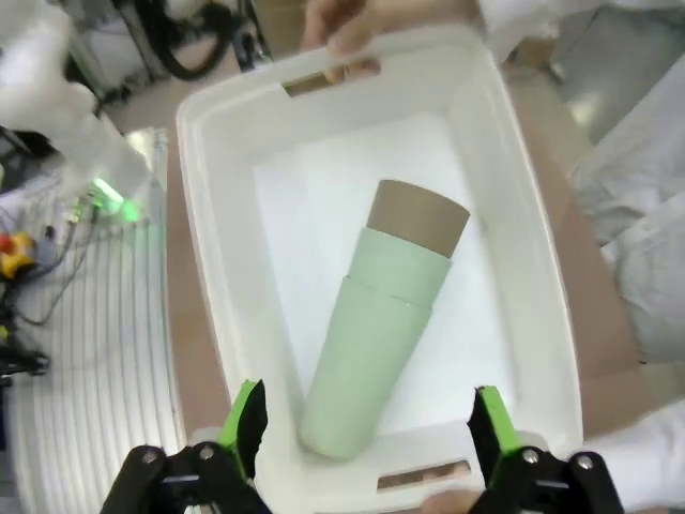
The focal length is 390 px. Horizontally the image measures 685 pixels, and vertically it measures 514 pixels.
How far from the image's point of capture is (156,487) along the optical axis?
0.074 m

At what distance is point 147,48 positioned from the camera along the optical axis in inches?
70.03

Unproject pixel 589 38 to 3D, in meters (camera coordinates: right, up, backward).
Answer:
(1.853, 1.737, -2.094)

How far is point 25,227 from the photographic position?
2.236 feet

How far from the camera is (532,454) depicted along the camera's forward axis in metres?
0.086

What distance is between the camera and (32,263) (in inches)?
24.87

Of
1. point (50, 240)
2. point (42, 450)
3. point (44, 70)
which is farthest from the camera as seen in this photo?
point (50, 240)

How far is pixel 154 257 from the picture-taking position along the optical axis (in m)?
0.649

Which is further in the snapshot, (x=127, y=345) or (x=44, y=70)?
(x=127, y=345)

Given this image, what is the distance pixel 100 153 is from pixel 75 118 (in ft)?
0.319

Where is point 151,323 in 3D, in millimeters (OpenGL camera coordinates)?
(-330, -95, -602)

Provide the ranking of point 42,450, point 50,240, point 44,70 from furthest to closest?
1. point 50,240
2. point 42,450
3. point 44,70

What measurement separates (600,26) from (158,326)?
358.4cm

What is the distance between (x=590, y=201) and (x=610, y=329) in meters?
0.249

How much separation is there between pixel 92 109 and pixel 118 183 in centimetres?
16.2

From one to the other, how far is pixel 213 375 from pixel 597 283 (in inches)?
20.47

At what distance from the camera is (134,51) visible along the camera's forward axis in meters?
1.766

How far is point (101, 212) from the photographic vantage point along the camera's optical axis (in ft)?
2.168

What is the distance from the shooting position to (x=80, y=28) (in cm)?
146.4

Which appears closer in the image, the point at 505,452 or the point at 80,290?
the point at 505,452

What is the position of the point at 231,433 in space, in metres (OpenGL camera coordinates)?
(-0.032, -0.047, -0.100)

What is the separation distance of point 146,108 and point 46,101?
69.84 inches

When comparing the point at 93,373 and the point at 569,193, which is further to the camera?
the point at 93,373
